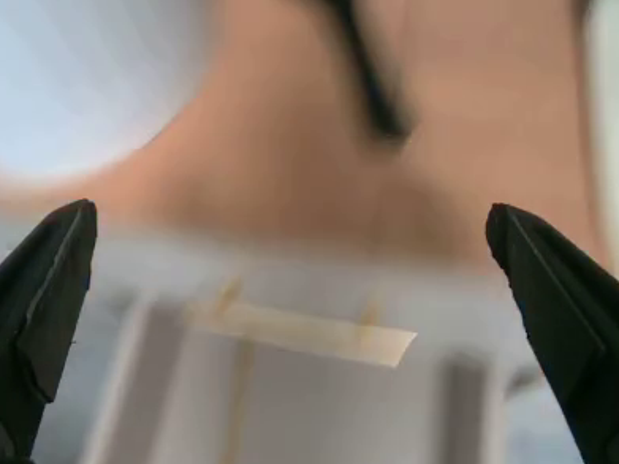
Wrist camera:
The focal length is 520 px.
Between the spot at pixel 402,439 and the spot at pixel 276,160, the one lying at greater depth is the spot at pixel 402,439.
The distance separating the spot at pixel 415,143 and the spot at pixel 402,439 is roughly 42.0 centimeters.
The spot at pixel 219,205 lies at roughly 23.1 centimeters from the camera.
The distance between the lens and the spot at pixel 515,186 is 23.3 centimeters.
